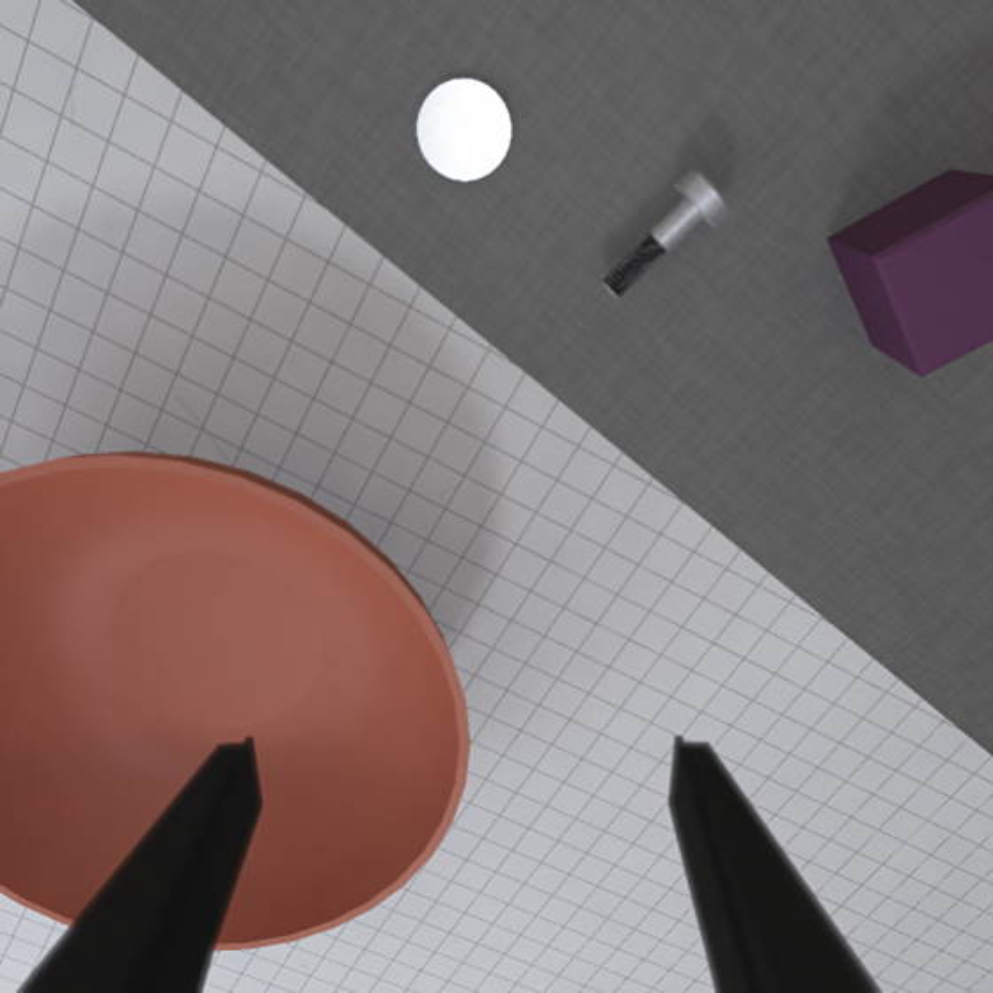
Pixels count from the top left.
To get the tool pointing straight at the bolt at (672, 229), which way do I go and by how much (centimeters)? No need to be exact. 5 right, 5 up
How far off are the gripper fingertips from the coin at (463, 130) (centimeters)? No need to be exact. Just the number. 17
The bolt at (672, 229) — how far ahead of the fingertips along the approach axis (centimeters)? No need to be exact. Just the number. 15
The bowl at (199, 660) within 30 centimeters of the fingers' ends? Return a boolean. true
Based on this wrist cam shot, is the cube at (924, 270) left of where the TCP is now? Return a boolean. false
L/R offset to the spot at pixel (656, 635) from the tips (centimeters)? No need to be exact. 6 right
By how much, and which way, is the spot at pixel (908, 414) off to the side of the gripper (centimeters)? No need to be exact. 12 right
